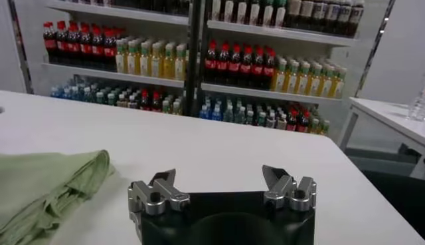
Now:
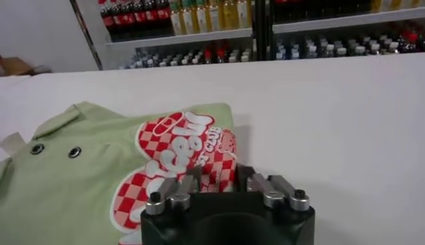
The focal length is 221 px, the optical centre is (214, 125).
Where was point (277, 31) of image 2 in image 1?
[204, 88]
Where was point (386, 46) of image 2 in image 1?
[280, 116]
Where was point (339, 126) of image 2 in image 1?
[204, 165]
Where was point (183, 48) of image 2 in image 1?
[123, 84]
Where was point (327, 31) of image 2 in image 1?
[243, 96]
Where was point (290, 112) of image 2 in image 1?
[179, 153]
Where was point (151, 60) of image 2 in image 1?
[88, 88]
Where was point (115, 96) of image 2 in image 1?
[49, 122]
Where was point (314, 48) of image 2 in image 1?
[231, 107]
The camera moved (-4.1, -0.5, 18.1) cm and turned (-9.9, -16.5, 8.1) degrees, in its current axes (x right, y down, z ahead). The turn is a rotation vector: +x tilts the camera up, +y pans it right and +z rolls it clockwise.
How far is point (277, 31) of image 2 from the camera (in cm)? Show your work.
Match in image 1: (204, 88)
Lens distortion: small
With the camera's turn undone = (204, 88) rotated by (9.9, 16.5, -8.1) degrees = (261, 43)
Shift in x = 261 - 277 = -16 px
Pixels from centre = 261 - 214 = 47 px
Depth = (focal length * move right - pixels from centre * move ahead) / shift = (221 * (-4.1) - 47 * 18.1) / (-16) = (-906.1 - 850.7) / (-16) = -1756.8 / (-16) = 109.8 cm
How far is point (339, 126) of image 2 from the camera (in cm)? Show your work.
Match in image 1: (204, 165)
Lens distortion: small
With the camera's turn undone = (204, 165) rotated by (9.9, 16.5, -8.1) degrees = (271, 123)
Shift in x = 271 - 339 = -68 px
Pixels from centre = 271 - 214 = 57 px
Depth = (focal length * move right - pixels from centre * move ahead) / shift = (221 * (-4.1) - 57 * 18.1) / (-68) = (-906.1 - 1031.7) / (-68) = -1937.8 / (-68) = 28.5 cm
